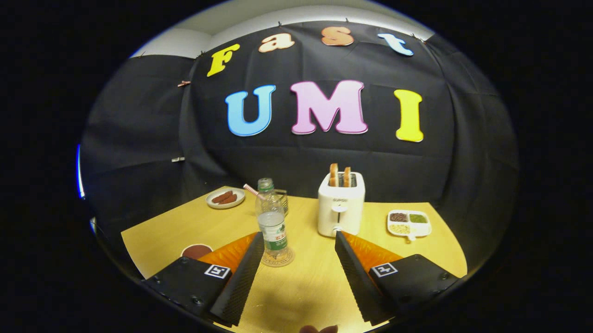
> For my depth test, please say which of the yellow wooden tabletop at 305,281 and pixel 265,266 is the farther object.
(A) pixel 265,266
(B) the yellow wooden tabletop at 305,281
A
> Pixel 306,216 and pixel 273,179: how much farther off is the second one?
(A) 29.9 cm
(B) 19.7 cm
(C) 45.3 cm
A
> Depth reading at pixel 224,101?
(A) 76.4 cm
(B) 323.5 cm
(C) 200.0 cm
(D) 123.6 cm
A
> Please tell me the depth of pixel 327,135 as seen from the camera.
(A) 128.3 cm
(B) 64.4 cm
B
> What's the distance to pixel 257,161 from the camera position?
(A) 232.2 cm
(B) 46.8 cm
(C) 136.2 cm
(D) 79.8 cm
D
